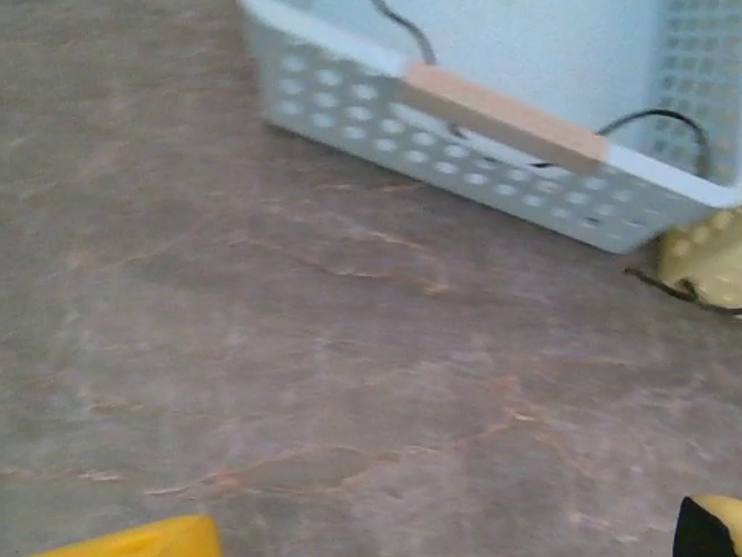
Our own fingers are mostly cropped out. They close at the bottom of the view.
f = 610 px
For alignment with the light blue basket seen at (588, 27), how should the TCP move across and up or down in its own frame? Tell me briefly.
Shift 8.3 cm right and 6.5 cm up.
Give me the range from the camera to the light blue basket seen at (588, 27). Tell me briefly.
Somewhere near 35.7 cm.
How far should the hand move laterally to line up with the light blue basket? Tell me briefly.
8.3 cm right, approximately.
